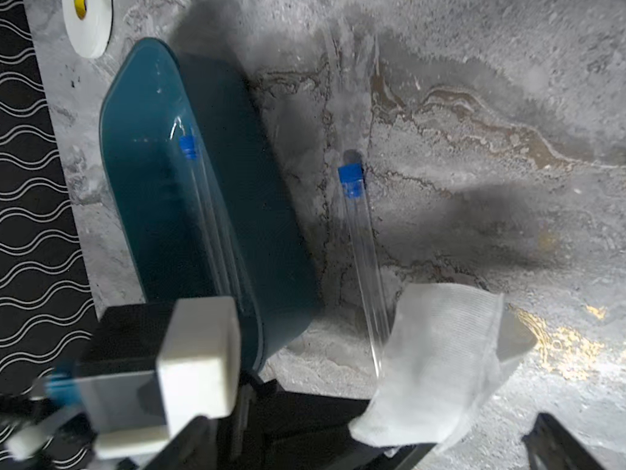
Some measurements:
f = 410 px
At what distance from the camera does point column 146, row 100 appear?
~38.2 centimetres.
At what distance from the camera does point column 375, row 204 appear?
~26.7 centimetres.
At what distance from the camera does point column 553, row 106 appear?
~17.6 centimetres.
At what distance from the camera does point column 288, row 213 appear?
~32.0 centimetres.
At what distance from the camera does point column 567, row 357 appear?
~19.6 centimetres.
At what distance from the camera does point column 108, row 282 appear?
~65.7 centimetres.
